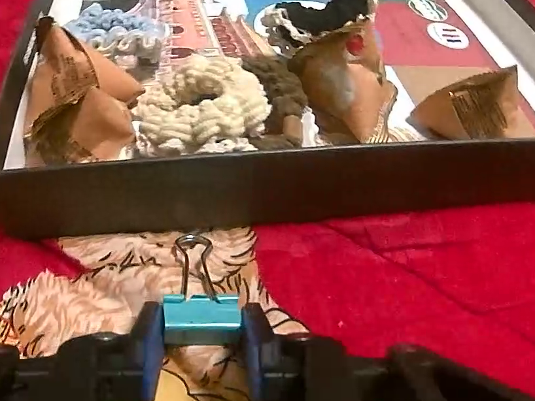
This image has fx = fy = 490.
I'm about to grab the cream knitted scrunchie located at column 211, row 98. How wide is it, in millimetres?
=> Around 49 mm, I'd say.
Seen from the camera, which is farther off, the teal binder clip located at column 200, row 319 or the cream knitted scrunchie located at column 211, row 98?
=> The cream knitted scrunchie is further away.
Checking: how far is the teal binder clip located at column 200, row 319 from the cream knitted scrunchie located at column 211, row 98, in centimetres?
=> roughly 8.6 cm
